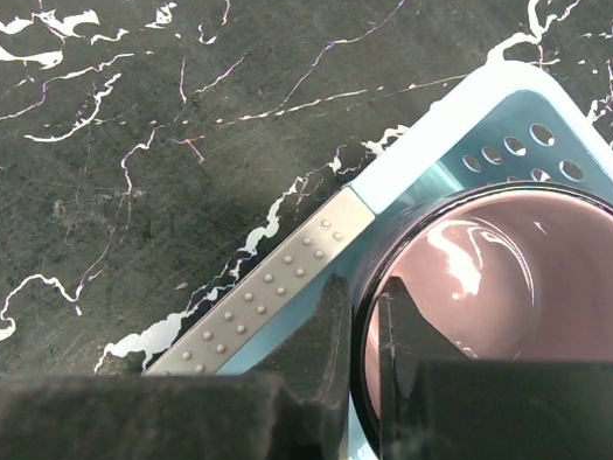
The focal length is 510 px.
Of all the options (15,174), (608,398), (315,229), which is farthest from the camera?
(15,174)

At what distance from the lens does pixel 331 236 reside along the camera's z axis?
0.413 ft

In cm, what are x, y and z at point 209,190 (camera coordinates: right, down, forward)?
(-3.7, -1.5, 20.5)

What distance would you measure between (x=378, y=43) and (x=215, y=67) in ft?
0.23

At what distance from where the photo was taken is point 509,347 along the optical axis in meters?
0.17

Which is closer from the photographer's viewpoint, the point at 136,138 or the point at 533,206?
the point at 533,206

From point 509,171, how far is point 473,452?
0.16 metres

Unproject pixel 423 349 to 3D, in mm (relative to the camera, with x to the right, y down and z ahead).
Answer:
(20, 21, 87)

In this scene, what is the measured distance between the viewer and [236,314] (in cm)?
12.2

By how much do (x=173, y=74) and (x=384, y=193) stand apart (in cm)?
11.7

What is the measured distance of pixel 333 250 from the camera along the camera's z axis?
4.95 inches

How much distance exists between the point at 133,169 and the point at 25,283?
55mm

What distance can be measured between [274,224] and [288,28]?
81mm

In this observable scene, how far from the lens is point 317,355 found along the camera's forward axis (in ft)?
0.28

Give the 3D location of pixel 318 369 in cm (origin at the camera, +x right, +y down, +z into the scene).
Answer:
(0.2, 2.2, 7.9)

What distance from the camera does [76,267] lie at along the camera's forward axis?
199 millimetres

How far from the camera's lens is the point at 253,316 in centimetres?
12.3

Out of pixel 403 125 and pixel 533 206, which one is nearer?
pixel 533 206

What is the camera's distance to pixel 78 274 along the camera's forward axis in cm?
19.9

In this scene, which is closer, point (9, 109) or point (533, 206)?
point (533, 206)

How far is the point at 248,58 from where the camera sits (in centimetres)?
20.8

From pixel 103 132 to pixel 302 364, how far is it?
0.15m

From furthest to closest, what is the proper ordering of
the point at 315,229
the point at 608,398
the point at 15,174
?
the point at 15,174
the point at 315,229
the point at 608,398
